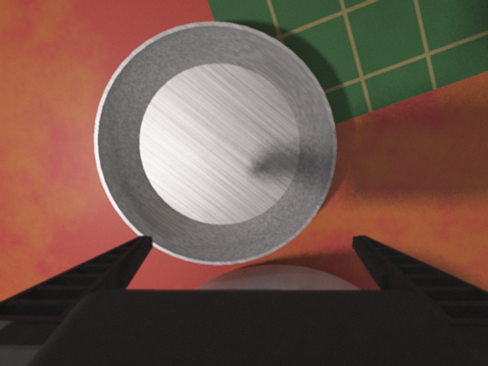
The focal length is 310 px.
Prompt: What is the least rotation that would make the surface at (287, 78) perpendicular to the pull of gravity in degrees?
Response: 50°

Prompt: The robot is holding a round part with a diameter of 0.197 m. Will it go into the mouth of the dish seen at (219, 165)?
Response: no

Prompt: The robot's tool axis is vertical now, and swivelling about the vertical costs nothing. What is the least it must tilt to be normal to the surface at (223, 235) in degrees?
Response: 46°

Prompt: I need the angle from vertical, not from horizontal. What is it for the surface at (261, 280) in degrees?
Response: 7°

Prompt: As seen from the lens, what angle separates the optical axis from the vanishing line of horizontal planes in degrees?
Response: 76°

